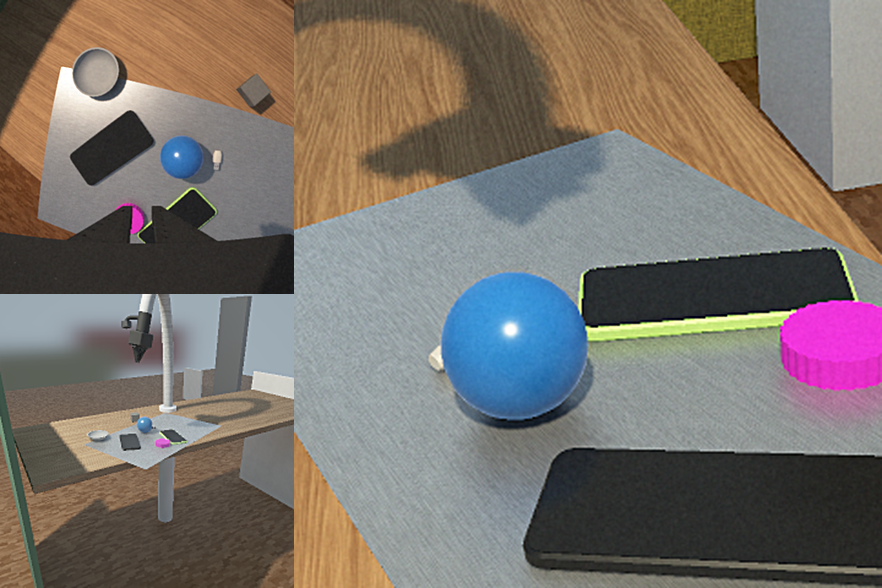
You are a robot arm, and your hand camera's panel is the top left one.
Along its own axes, the gripper should go toward the block by 16.7cm right and 5.5cm up.
Along its own axes, the gripper should go toward the bowl by 8.2cm left and 7.9cm up.
The lateral move that lines the hand up with the plug is 12.0cm right.
The distance between the lens and the bowl is 40.5cm.
